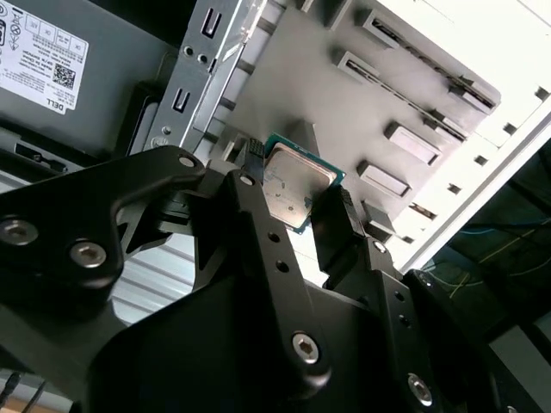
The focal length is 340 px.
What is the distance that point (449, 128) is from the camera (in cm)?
31.7

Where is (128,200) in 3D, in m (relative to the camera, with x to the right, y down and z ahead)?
(-0.036, -0.001, 0.083)

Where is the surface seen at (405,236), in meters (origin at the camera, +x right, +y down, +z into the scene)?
(0.159, 0.038, 0.414)

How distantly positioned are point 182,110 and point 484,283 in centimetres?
170.1

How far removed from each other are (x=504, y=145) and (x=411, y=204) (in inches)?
4.39

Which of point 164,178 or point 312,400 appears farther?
point 164,178

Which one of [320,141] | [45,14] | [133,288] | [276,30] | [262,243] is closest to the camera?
[262,243]

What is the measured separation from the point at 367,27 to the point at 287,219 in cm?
20.4

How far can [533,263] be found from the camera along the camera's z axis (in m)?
1.472

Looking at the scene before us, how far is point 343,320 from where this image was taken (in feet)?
0.275

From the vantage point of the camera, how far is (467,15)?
0.971ft

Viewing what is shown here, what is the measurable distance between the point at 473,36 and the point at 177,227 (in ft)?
1.077

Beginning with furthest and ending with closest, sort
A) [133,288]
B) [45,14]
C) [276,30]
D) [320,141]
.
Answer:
[133,288], [320,141], [276,30], [45,14]

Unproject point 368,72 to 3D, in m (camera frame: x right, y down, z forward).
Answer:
(0.081, -0.115, 0.295)

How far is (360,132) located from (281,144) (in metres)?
0.224

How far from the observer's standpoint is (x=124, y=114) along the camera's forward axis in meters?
0.183

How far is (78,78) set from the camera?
174 millimetres

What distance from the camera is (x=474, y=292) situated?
1.541 meters

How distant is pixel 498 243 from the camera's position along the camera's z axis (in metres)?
1.411

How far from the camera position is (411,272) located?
11.6 centimetres

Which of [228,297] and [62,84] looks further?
[62,84]
